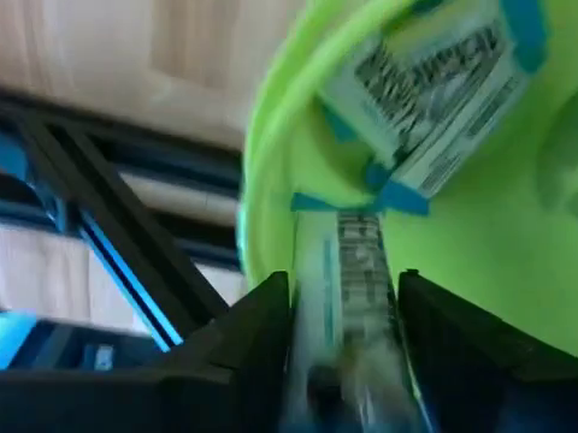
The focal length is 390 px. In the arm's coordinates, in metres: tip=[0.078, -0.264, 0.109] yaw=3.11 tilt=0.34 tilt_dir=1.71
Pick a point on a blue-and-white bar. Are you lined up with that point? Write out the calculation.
Blue-and-white bar: at (344, 271)
Where the gripper would land: (316, 118)
Offset right in the picture ≈ -0.001 m
Offset up in the picture ≈ 0.009 m (measured parallel to the ground, though from here the point appears below the landing spot)
Picture right, in the arm's axes = (cos(yaw), sin(yaw)) = (cos(3.11), sin(3.11)) = (-1.000, 0.032)
Picture up, in the arm's axes = (-sin(yaw), cos(yaw)) = (-0.032, -1.000)
Move = offset right × picture right + offset up × picture up = -0.001 × (-1.000, 0.032) + 0.009 × (-0.032, -1.000) = (0.001, -0.009) m
New position = tip + move = (0.078, -0.264) + (0.001, -0.009) = (0.079, -0.273) m
Length of the move = √(0.001² + (-0.009)²) = 0.009 m
Lined up (within 0.02 m)? 0.009 < 0.02, so yes
